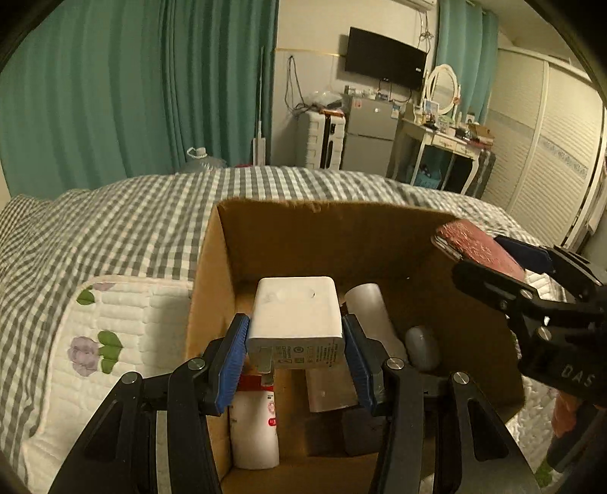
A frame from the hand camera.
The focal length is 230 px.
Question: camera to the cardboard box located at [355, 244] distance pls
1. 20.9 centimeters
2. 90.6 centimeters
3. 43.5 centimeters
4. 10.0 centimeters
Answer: 1

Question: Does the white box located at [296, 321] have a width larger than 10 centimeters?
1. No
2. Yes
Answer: 1

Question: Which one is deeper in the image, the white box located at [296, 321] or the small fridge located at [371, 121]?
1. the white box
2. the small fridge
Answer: 2

